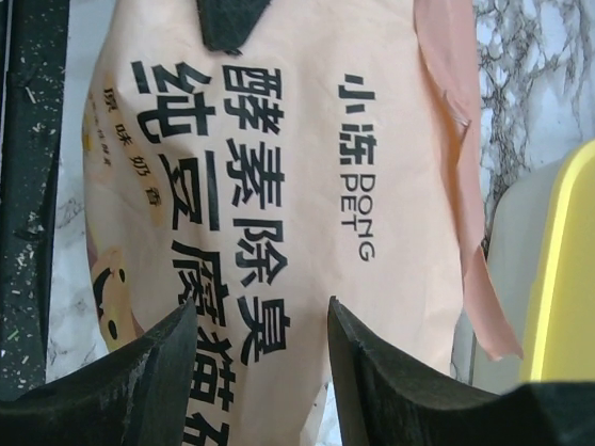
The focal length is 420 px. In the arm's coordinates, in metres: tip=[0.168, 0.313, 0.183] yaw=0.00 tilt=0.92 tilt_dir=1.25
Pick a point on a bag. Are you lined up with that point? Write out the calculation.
Bag: pixel (277, 173)
Spot straight below the gripper: (261, 313)
Gap right in the image ~ 0.004 m
Gap up in the image ~ 0.049 m
Image right, in the arm's axes = (cos(yaw), sin(yaw)) = (cos(0.00), sin(0.00)) = (1.000, 0.000)
Image up, in the arm's axes = (-sin(yaw), cos(yaw)) = (0.000, 1.000)
Move = gap right * image right + gap up * image up = 0.004 * (1.000, 0.000) + 0.049 * (0.000, 1.000) = (0.004, 0.049) m
Goal = tip + move = (0.168, 0.313) + (0.004, 0.049) = (0.172, 0.362) m
Distance to move = sqrt(0.004**2 + 0.049**2) = 0.049 m
Lined up (within 0.02 m)? 0.049 >= 0.02, so no
